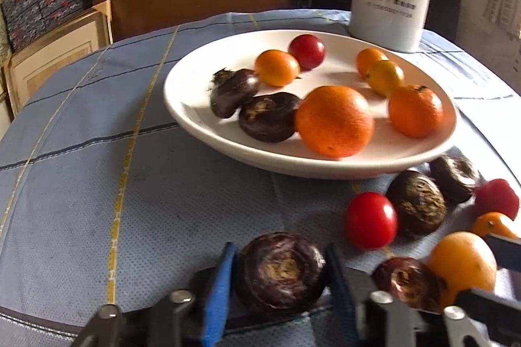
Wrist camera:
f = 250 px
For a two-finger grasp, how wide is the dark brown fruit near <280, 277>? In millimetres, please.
38
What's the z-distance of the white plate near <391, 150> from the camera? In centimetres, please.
16.8
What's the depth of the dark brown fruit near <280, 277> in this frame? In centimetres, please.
10.0
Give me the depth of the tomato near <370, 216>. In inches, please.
4.6
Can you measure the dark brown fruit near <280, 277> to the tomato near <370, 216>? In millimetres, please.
53
